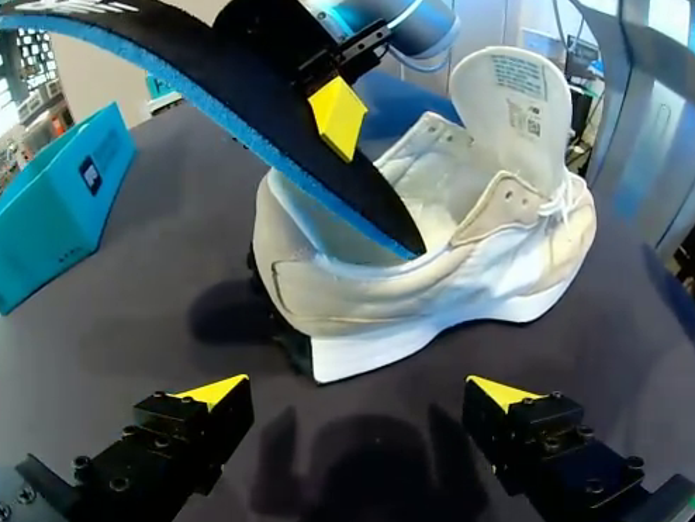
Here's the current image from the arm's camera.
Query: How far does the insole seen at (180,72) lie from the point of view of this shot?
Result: 5.2cm
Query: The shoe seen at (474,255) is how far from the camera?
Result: 13.1cm
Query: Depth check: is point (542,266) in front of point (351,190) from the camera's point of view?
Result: no
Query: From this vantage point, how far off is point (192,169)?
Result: 39.8cm
